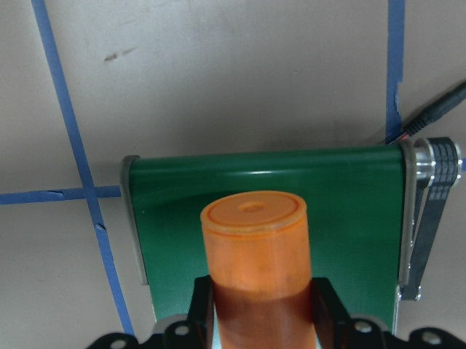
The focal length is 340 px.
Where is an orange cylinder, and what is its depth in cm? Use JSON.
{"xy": [255, 230], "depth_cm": 12.5}
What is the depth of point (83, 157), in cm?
27.1
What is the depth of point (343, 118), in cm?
23.8
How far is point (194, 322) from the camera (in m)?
0.118
